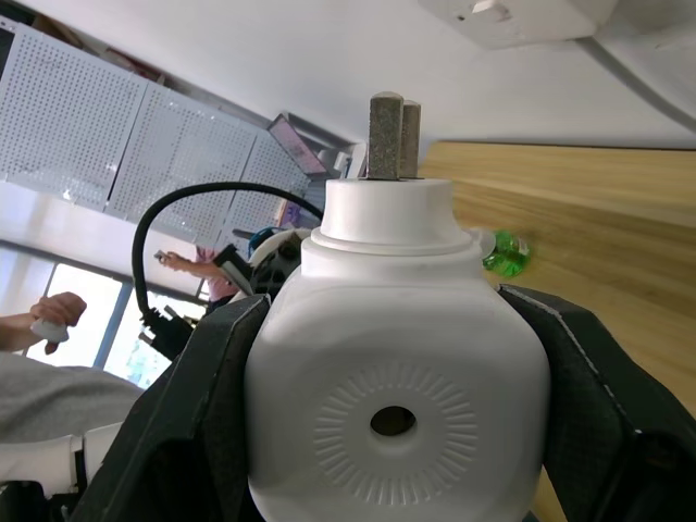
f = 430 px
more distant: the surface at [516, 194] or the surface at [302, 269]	the surface at [516, 194]
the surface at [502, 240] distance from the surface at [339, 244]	14.8 inches
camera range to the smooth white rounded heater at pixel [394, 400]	3.0 inches
